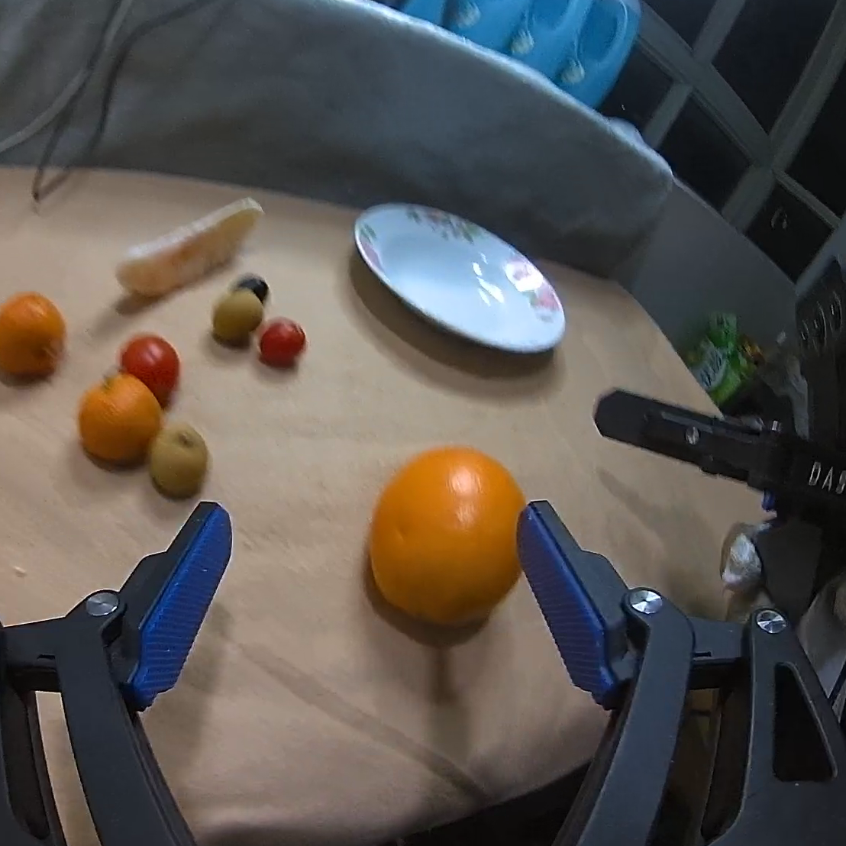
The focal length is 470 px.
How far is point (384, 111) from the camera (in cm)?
35.1
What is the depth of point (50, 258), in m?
0.235
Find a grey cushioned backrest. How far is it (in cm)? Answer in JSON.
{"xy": [247, 75], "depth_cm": 30.1}
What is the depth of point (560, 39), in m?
0.508
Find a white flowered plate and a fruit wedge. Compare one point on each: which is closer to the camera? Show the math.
White flowered plate: pixel (452, 273), depth ≈ 38.7 cm
Fruit wedge: pixel (189, 247), depth ≈ 25.5 cm
Comparison: 25.5 < 38.7
Answer: fruit wedge
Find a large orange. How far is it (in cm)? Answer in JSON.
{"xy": [446, 531], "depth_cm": 15.3}
